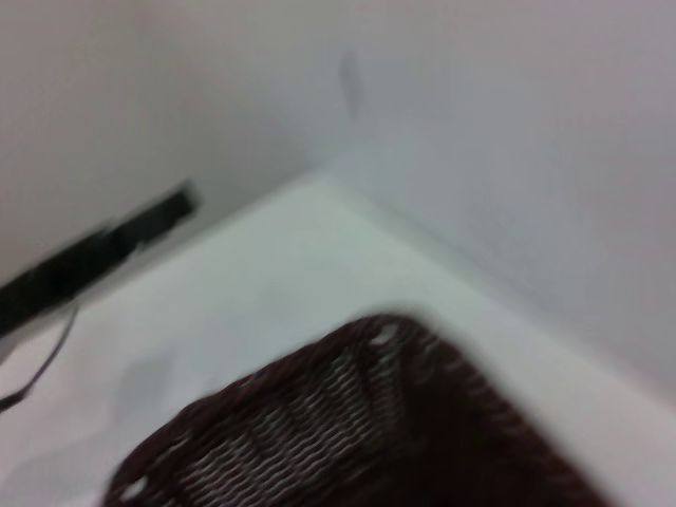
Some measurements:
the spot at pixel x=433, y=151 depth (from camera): 22.4 in
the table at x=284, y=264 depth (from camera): 30.2 in
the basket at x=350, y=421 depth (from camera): 19.7 in
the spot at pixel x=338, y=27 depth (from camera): 23.4 in
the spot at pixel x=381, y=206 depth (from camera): 29.3 in
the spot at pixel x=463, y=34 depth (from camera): 17.3 in
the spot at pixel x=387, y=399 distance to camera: 19.7 in
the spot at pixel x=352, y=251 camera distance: 29.1 in
